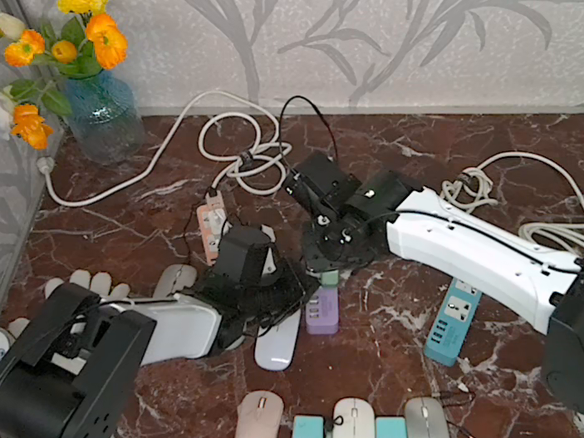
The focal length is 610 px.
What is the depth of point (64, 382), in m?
0.490
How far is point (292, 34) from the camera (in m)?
1.140
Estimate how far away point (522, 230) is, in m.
1.044
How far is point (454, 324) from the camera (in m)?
0.915
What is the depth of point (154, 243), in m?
1.045
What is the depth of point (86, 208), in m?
1.086
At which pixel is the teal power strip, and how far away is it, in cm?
(445, 343), 89.5 cm
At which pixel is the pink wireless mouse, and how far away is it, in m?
(259, 414), 0.828 m
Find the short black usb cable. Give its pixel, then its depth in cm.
(449, 395), 87.4 cm
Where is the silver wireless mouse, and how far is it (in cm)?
(428, 425), 82.7 cm
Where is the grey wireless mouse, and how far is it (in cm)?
(174, 275), 97.5 cm
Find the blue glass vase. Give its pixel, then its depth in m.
(107, 127), 1.085 m
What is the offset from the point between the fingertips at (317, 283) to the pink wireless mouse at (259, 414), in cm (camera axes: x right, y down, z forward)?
-7.7, 15.4, -11.9
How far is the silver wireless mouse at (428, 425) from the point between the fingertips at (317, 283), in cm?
25.7
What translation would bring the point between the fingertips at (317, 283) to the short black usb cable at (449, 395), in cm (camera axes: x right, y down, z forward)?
19.0, 14.5, -7.3
